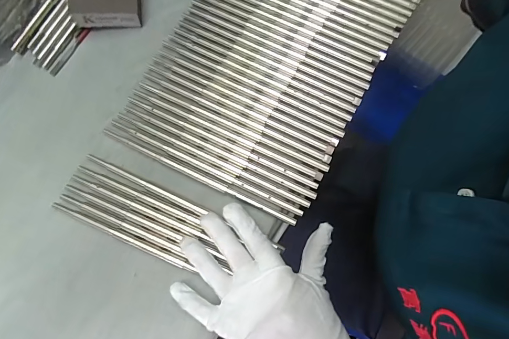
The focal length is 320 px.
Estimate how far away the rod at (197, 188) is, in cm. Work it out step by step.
Endpoints: (100, 143), (269, 227)
Actual size ≈ 18.3 cm
Size in pixels = √((269 − 100)² + (227 − 143)²) = 189 px
Distance = focal length × actual size / size in pixels = 320 × 18.3 / 189 = 31.0 cm
